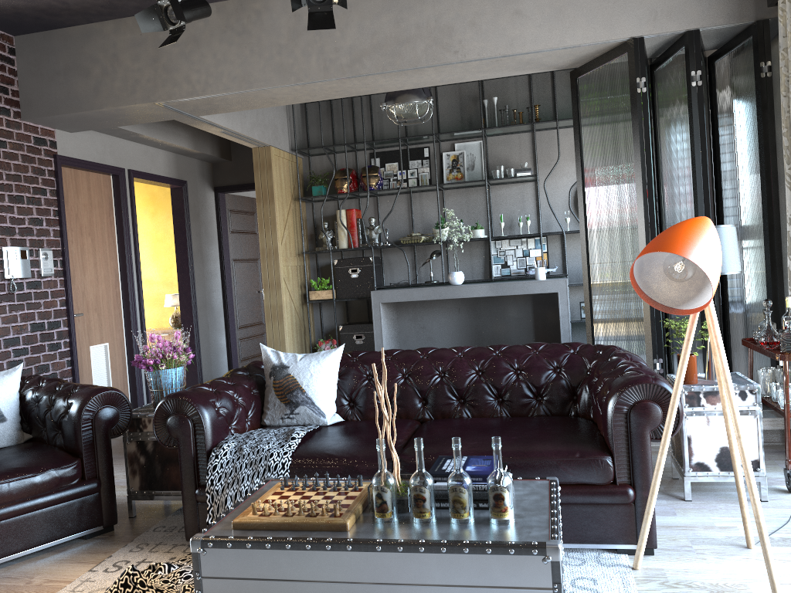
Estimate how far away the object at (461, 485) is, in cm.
232.9
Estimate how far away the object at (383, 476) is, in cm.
238.8
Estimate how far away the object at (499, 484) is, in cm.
230.0
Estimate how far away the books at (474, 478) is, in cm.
258.0
